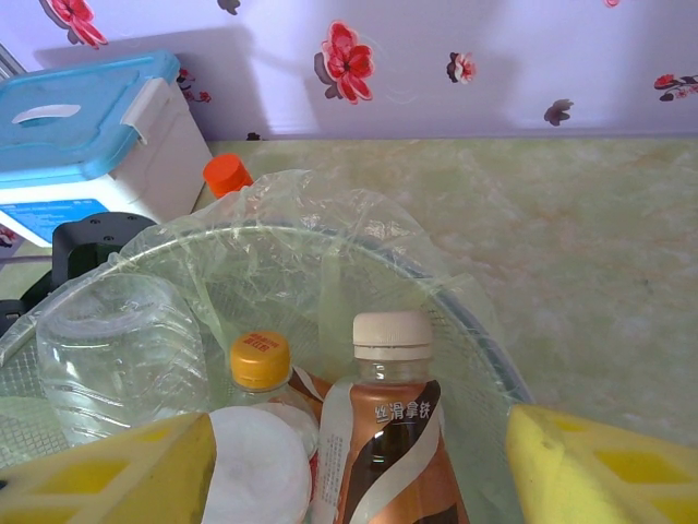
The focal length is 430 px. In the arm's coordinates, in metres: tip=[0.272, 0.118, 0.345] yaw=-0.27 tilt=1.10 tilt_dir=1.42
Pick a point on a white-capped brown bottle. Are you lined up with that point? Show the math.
White-capped brown bottle: at (386, 469)
Spot straight below the gripper: (408, 488)
Error right in the image ≈ -0.007 m
Error up in the image ≈ 0.006 m
Image right, in the arm's axes = (cos(yaw), sin(yaw)) = (cos(-0.27), sin(-0.27)) = (0.964, -0.267)
Image up, in the arm's axes = (-sin(yaw), cos(yaw)) = (0.267, 0.964)
Move = error right × image right + error up × image up = -0.007 × (0.964, -0.267) + 0.006 × (0.267, 0.964) = (-0.005, 0.008) m
Goal = tip + move = (0.272, 0.118) + (-0.005, 0.008) = (0.267, 0.126) m
Length of the move = √((-0.005)² + 0.008²) = 0.009 m
Lined up (within 0.02 m)? 0.009 < 0.02, so yes
